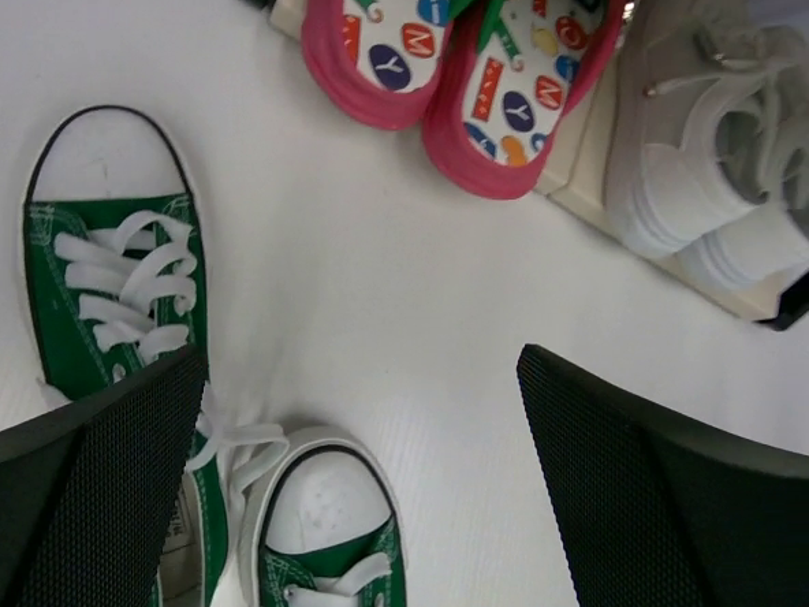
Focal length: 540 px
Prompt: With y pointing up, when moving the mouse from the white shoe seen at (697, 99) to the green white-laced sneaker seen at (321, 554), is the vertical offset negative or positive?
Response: negative

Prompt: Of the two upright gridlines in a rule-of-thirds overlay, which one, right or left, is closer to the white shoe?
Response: right

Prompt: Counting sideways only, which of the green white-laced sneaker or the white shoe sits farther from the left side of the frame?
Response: the white shoe

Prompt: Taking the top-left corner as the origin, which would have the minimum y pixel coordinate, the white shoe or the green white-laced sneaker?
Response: the white shoe

